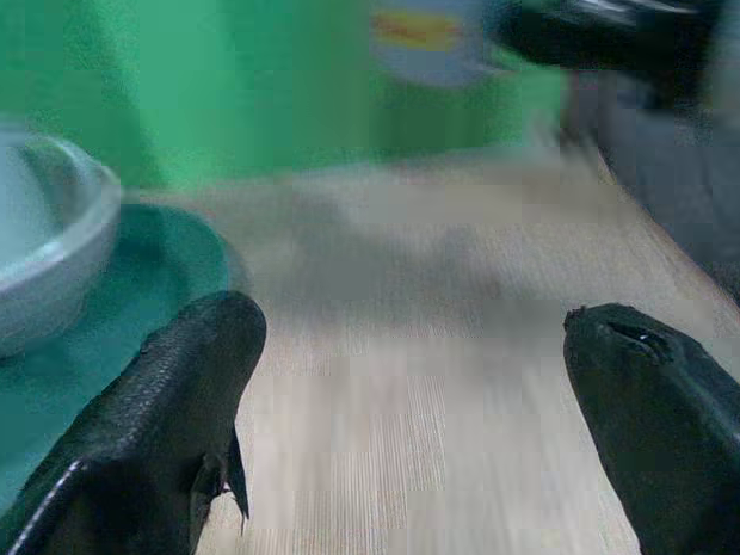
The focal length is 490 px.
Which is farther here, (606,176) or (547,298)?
(606,176)

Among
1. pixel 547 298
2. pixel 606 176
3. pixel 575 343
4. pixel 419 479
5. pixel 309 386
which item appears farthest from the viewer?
pixel 606 176

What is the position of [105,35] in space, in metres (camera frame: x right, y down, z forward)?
(-0.176, -0.161, 0.322)

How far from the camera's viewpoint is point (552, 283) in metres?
0.27

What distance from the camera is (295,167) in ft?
1.30

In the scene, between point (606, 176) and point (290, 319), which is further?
point (606, 176)

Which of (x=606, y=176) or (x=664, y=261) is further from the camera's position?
(x=606, y=176)

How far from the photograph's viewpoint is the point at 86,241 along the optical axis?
0.23m

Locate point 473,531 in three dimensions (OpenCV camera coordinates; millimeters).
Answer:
(37, 90, 171)

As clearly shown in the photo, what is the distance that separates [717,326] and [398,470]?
0.17 m

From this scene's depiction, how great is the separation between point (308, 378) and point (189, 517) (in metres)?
0.16

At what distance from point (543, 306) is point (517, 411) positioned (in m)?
0.07

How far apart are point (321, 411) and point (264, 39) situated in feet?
0.85

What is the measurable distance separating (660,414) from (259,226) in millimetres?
301

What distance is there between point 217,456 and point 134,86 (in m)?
0.34

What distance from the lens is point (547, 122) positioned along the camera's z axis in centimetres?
39.8

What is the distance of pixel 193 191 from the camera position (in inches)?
15.23

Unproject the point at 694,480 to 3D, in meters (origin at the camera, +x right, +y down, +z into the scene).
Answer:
(0.043, 0.027, 0.063)

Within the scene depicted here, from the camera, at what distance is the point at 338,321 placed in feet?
0.85

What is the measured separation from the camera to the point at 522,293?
10.53 inches

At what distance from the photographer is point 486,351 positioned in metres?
0.24

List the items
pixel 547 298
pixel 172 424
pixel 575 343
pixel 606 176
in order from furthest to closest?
pixel 606 176
pixel 547 298
pixel 575 343
pixel 172 424

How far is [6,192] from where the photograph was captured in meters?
0.23
